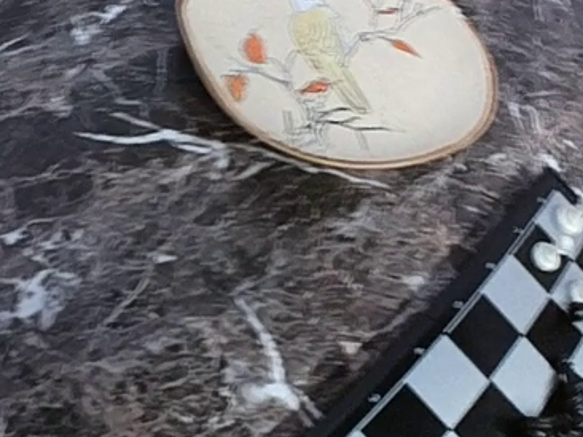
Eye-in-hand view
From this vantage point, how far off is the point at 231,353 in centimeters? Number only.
24.1
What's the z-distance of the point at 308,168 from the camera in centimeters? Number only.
29.7
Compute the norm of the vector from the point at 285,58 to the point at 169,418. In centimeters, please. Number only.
21.2
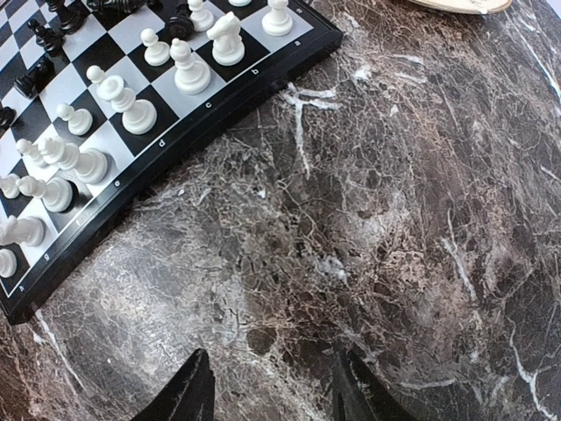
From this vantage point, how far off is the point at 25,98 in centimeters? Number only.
15.0
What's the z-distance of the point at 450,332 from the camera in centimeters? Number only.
15.2
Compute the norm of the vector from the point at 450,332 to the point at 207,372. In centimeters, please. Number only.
14.7
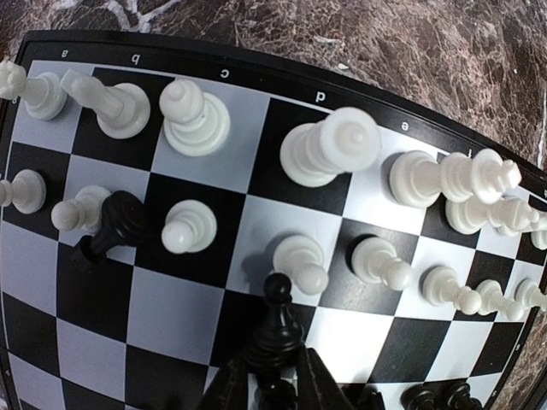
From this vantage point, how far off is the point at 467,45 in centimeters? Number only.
10.8
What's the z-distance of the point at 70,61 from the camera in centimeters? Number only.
8.1
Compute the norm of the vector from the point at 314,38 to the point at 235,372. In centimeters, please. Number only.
12.2
